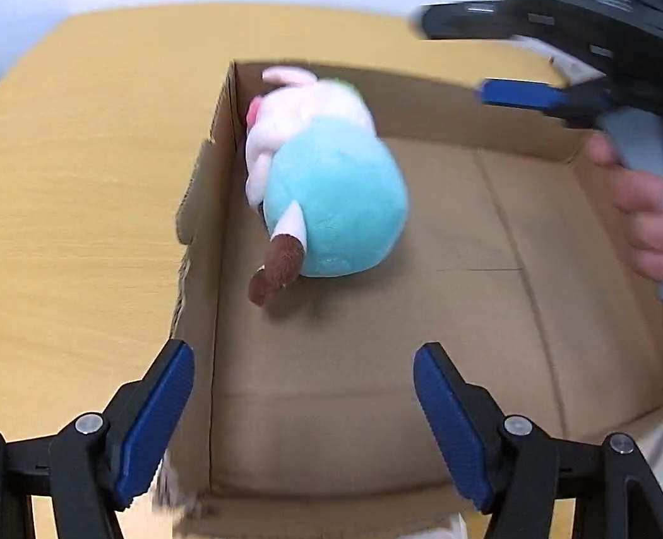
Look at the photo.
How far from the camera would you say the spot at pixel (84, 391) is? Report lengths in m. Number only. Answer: 0.203
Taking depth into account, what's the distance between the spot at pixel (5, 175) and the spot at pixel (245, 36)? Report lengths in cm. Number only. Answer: 38.6
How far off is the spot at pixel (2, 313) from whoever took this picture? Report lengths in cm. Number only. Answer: 21.2
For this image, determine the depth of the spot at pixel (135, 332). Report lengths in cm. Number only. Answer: 23.1
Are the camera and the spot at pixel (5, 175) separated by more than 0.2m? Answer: yes
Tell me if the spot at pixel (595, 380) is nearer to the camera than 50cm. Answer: yes
